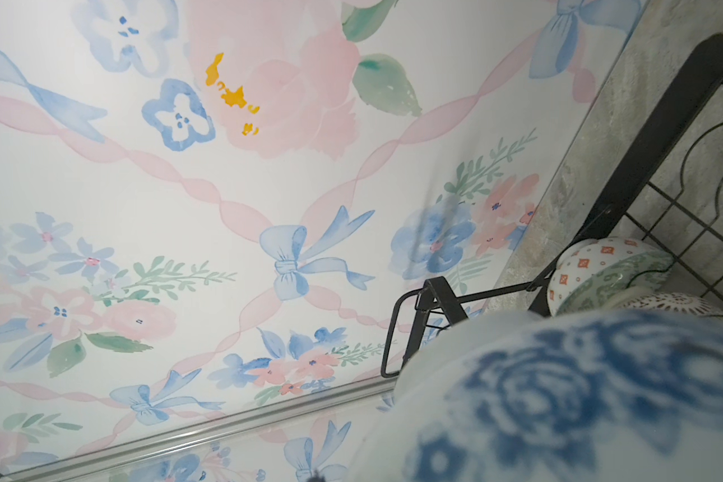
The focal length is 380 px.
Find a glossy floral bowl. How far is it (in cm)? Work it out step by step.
Location: (603, 267)
Edges: (603, 238), (612, 296)
Size in the image = √((612 − 603)² + (296 − 238)²) = 59 px
True size ≈ 5.2 cm
Depth = focal length × true size / size in the image = 380 × 5.2 / 59 = 33.5 cm
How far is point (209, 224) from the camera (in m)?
0.446
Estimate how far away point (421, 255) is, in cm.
58.9
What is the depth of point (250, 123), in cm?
37.1
